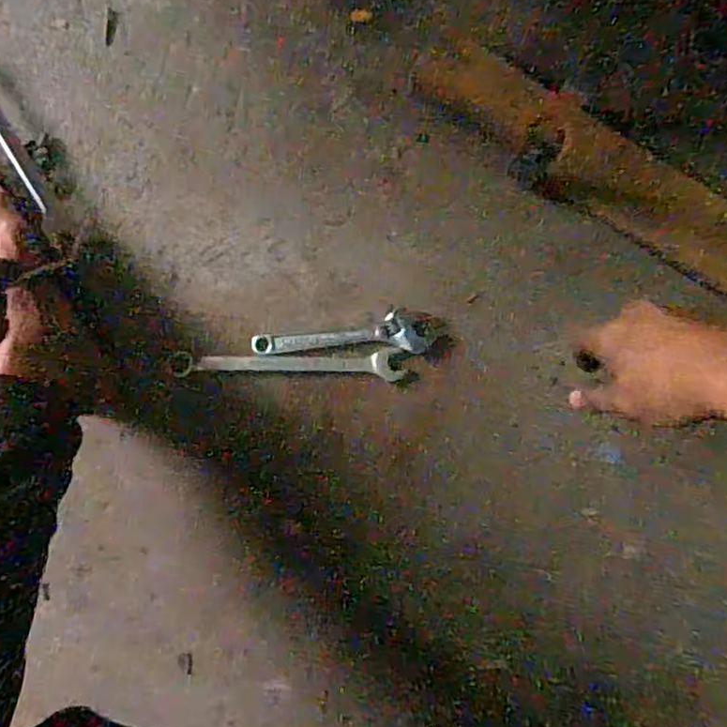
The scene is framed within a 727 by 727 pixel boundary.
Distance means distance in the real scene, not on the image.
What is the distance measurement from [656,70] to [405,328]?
253mm

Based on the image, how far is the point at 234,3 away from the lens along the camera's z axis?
552 mm

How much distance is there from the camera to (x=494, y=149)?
492 millimetres

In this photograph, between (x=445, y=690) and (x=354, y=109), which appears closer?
(x=445, y=690)

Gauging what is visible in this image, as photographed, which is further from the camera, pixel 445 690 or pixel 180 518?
pixel 180 518

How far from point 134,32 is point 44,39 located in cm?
8.6

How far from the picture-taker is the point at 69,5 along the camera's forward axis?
22.19 inches

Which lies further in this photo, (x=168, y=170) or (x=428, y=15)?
(x=168, y=170)

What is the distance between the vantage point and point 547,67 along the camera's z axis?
1.484 ft

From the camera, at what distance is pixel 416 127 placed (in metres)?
0.520

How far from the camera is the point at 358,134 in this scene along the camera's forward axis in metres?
0.536

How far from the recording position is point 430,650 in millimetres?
471

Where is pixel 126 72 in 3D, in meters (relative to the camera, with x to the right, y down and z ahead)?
(-0.221, -0.270, 0.557)

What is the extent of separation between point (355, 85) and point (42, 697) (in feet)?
1.890

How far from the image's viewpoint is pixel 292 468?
0.534m

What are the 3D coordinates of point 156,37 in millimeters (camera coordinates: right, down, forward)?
(-193, -304, 557)

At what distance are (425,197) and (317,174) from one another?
9.9 cm

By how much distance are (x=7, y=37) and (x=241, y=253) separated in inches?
12.21

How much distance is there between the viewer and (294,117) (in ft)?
1.789

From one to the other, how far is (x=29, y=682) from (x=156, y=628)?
10.6 centimetres

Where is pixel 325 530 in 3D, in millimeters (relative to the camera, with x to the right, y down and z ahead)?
(-32, 140, 527)
